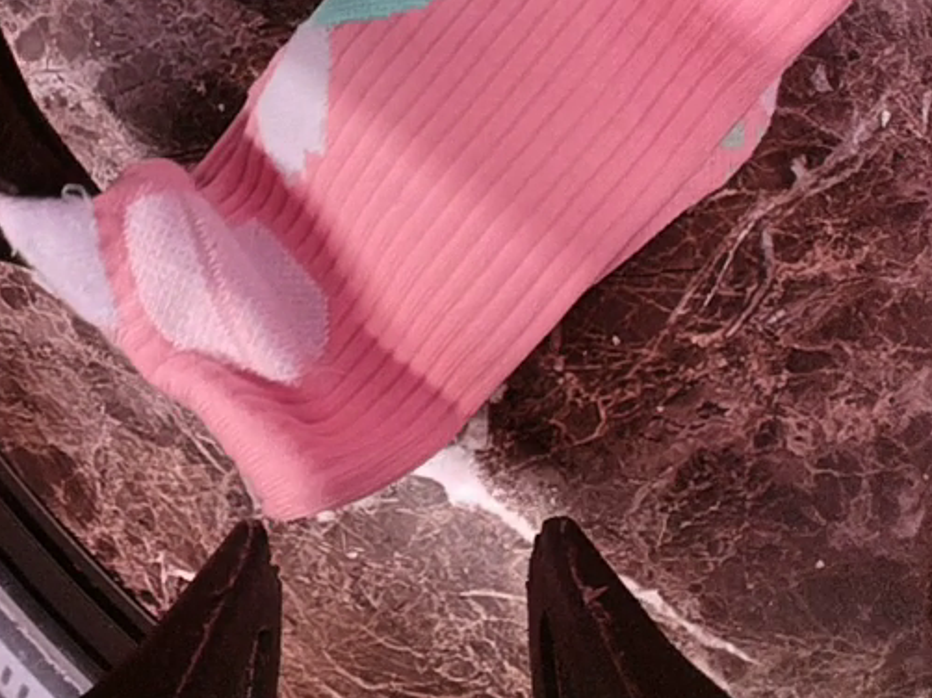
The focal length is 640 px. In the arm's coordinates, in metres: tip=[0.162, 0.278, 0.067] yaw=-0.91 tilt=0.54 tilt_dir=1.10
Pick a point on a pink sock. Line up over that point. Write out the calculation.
Pink sock: at (539, 67)
Where the gripper would land: (461, 481)
Offset right in the picture: about 0.021 m
Offset up in the picture: about 0.092 m
Picture right, in the arm's axes = (cos(yaw), sin(yaw)) = (cos(-0.91), sin(-0.91)) = (0.614, -0.790)
Picture up, in the arm's axes = (-sin(yaw), cos(yaw)) = (0.790, 0.614)
Move = offset right * picture right + offset up * picture up = 0.021 * (0.614, -0.790) + 0.092 * (0.790, 0.614) = (0.086, 0.040) m
Target = tip + move = (0.162, 0.278) + (0.086, 0.040) = (0.248, 0.318) m
Distance to move = sqrt(0.086^2 + 0.040^2) = 0.095 m
Lined up to begin with (within 0.02 m)? 0.095 >= 0.02, so no
